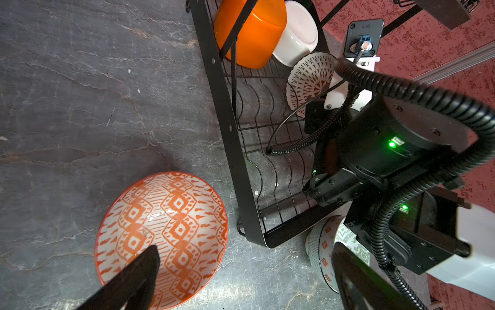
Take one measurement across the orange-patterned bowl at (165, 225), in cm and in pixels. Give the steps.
Real size: about 11.7 cm
Edges: (109, 208), (218, 267)
Size in pixels = sqrt((218 - 109)^2 + (267 - 208)^2) = 124 px
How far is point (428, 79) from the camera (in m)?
0.676
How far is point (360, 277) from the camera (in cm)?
7.2
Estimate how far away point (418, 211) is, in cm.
16.6
